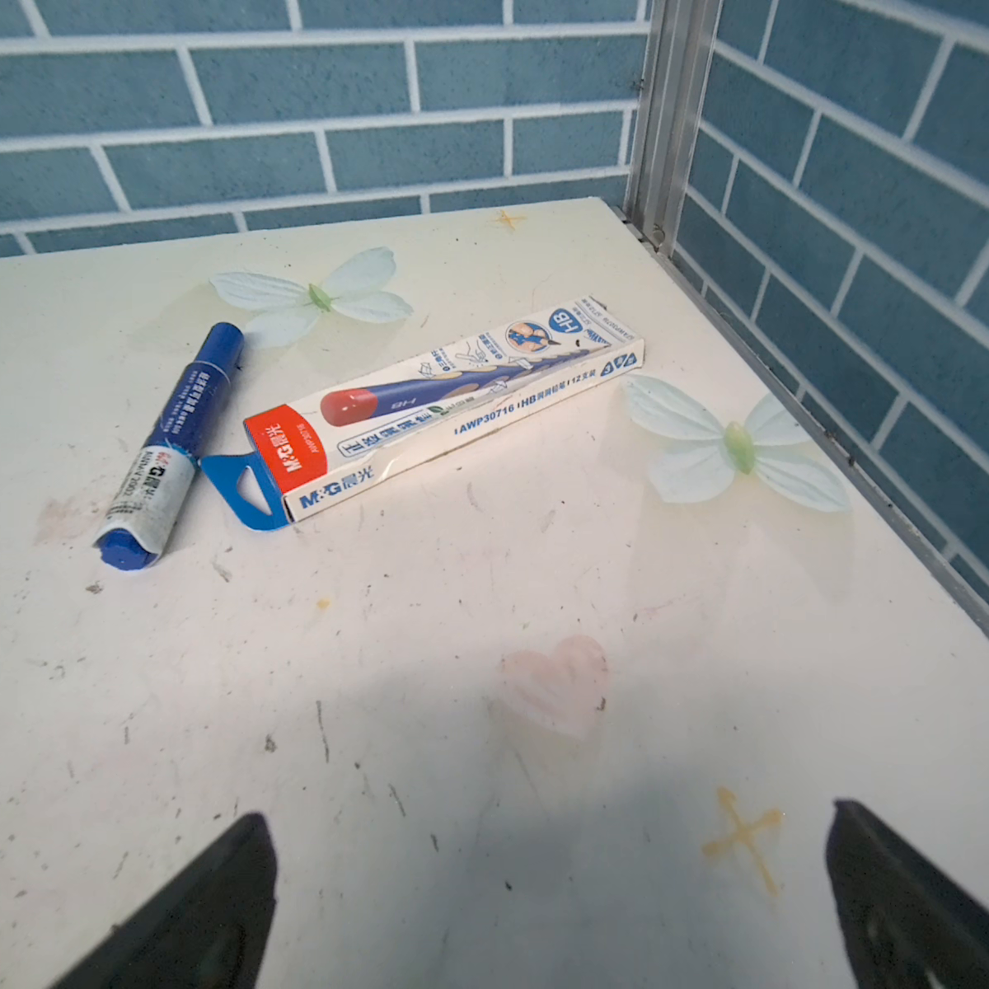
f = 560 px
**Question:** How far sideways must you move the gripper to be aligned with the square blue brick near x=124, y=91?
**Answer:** I'd say 9 in left.

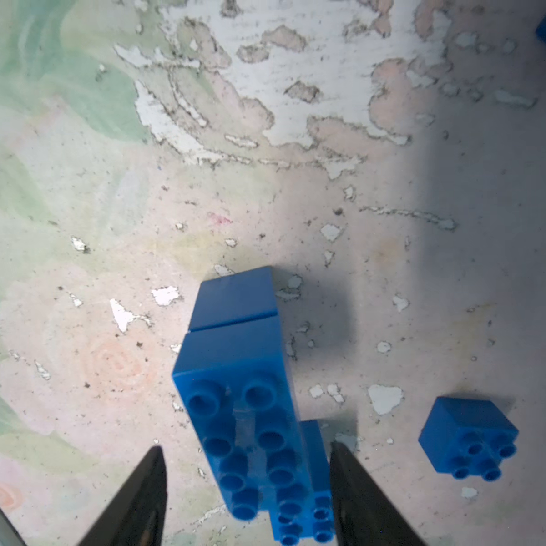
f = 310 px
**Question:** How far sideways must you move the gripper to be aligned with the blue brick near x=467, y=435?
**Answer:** I'd say 4 in right.

